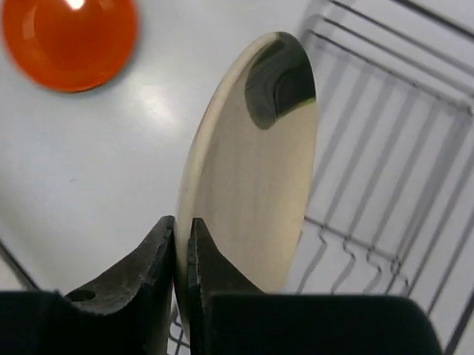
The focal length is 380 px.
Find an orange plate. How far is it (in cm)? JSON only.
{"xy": [69, 14], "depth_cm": 42.4}
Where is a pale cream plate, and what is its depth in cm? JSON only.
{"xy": [249, 164], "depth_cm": 19.8}
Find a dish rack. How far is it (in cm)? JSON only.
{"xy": [402, 208], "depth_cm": 44.5}
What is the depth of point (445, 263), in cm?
44.9
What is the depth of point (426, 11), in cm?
44.2
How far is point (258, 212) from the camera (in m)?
0.213
